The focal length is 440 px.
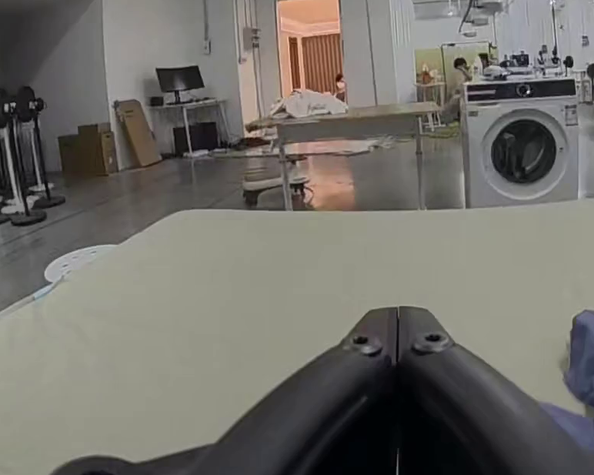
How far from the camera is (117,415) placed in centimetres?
46.1

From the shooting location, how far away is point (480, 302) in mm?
602

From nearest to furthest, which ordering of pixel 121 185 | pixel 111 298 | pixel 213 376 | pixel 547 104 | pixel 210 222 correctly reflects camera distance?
pixel 213 376 → pixel 111 298 → pixel 210 222 → pixel 547 104 → pixel 121 185

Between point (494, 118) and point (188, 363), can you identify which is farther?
point (494, 118)

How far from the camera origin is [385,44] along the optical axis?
625.2 cm

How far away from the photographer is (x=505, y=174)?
6.700ft

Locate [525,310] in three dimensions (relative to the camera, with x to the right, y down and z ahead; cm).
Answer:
(30.7, 11.6, 55.1)

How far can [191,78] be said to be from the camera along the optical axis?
586.3 centimetres

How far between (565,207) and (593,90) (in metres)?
7.66

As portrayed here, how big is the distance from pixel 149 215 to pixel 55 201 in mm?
1267

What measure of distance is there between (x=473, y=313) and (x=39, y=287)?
2.28 meters

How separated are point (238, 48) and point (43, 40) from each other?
2.97 meters

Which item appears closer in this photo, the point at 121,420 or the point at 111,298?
the point at 121,420

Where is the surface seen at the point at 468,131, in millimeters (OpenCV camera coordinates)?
(834, -504, 1967)

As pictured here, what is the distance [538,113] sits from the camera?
1816 millimetres

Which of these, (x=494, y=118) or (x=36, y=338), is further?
(x=494, y=118)

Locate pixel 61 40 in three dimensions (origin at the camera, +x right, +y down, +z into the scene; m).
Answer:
(-3.269, -2.337, 4.957)

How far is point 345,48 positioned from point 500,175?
5.23 metres

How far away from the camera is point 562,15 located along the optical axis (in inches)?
245.18

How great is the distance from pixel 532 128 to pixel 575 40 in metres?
6.53

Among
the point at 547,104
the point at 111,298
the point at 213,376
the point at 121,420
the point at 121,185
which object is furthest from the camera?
the point at 121,185

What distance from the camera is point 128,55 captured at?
522.8 centimetres

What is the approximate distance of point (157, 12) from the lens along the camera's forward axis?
18.344 ft
